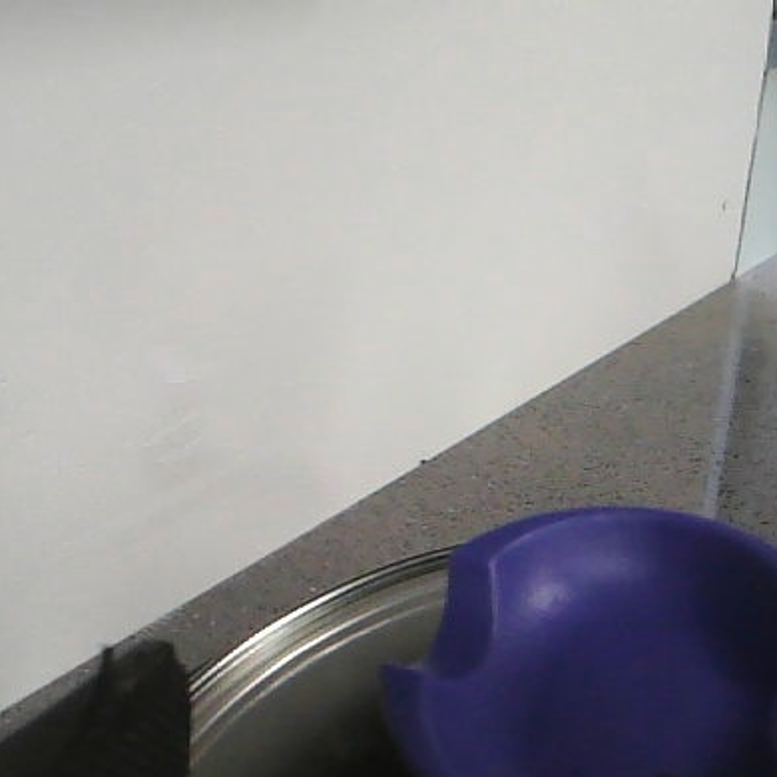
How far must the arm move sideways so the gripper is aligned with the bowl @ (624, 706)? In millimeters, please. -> right: 14 millimeters
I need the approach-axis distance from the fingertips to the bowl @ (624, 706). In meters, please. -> 0.008 meters
